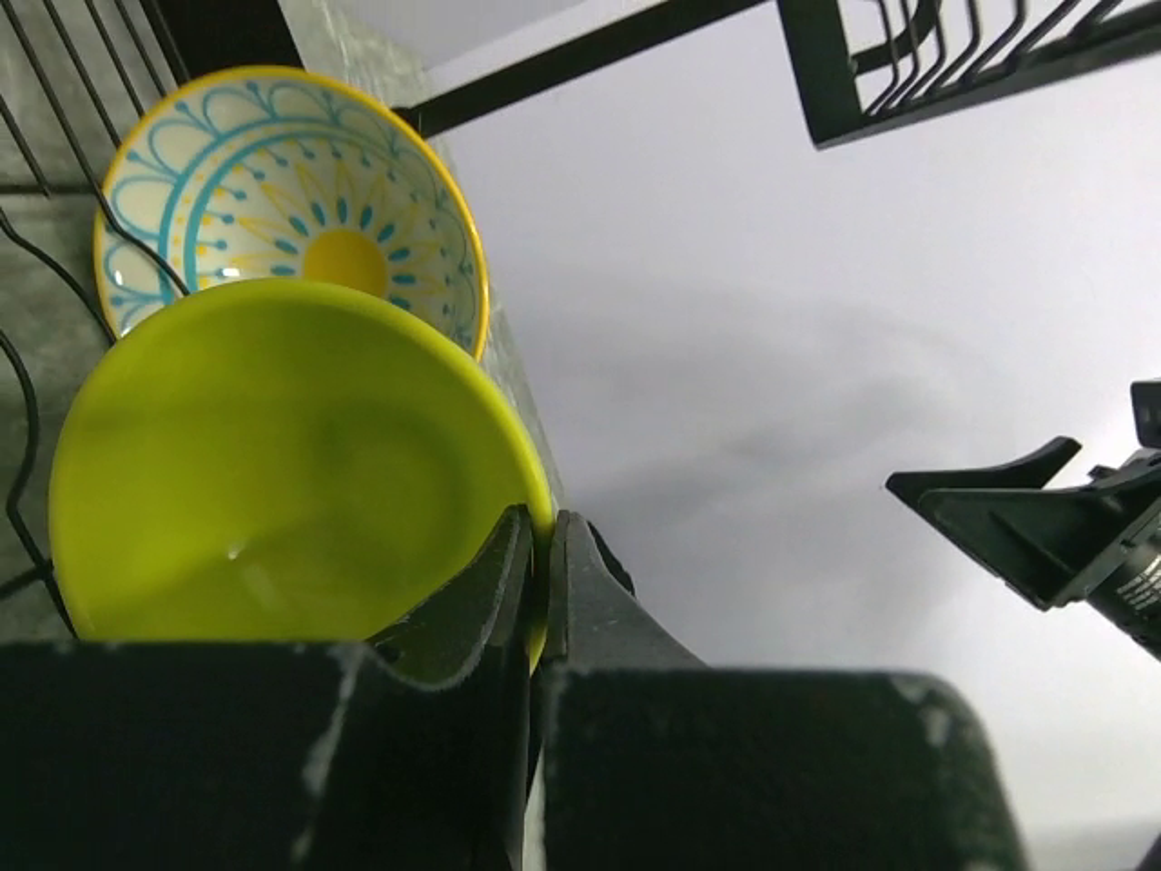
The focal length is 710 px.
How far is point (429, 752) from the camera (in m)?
0.05
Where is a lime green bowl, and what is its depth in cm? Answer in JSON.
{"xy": [283, 461], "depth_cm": 17.1}
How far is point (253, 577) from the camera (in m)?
0.17
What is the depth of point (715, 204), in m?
0.63
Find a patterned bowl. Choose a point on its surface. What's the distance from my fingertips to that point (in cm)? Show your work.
Where the fingertips would meet: at (549, 524), depth ≈ 14.9 cm
Patterned bowl: at (263, 171), depth ≈ 22.8 cm
Forward = object depth − fingertip depth = 22.8 − 14.9 = 7.9 cm
Right of the fingertips ≈ -9.6 cm
Down from the fingertips ≈ -10.5 cm
Straight-line distance = √(forward² + right² + down²) = √(7.9² + (-9.6)² + (-10.5)²) = 16.3 cm
